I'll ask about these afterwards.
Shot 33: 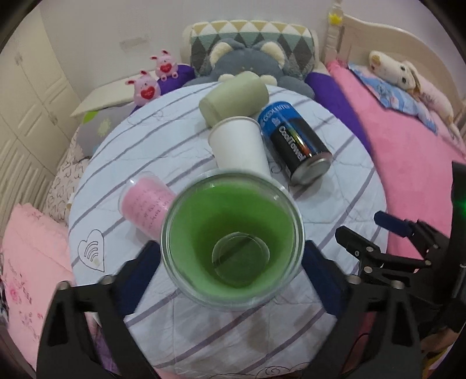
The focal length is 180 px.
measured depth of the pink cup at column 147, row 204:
17.2 cm
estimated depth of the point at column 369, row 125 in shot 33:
49.9 cm
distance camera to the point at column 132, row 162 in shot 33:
27.4 cm
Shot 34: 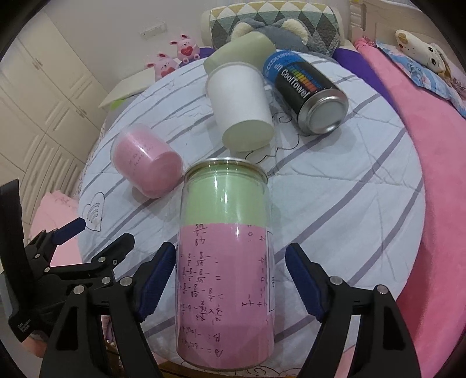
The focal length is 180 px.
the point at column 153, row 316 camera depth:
14.0 cm
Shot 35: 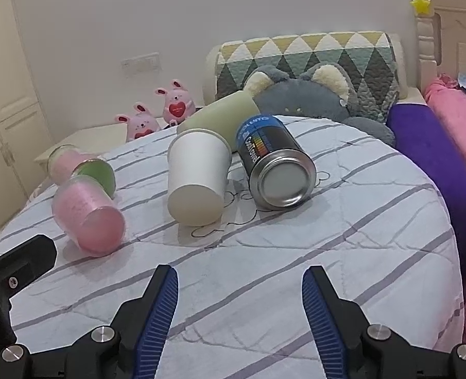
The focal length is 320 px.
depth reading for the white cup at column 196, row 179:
28.6 cm
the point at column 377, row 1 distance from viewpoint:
95.1 cm
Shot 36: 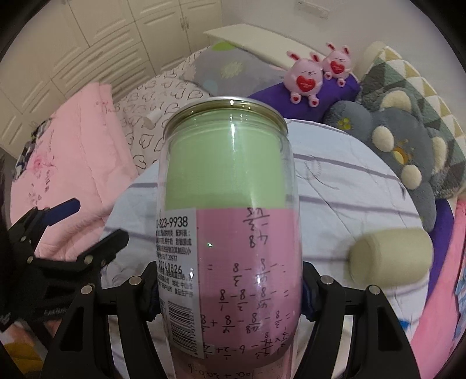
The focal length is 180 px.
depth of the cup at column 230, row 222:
6.6 cm
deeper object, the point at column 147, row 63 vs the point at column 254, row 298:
the point at column 147, row 63
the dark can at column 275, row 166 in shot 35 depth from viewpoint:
27.9 cm
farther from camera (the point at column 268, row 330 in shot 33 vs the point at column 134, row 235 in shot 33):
the point at column 134, row 235 in shot 33
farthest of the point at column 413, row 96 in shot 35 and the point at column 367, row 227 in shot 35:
the point at column 413, row 96 in shot 35
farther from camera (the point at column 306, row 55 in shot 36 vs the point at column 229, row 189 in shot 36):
the point at column 306, row 55 in shot 36
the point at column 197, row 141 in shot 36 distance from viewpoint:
7.5 cm
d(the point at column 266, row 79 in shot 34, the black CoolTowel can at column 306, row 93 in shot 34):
8.9 cm
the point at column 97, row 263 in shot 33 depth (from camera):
19.0 cm
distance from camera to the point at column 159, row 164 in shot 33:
26.6 cm
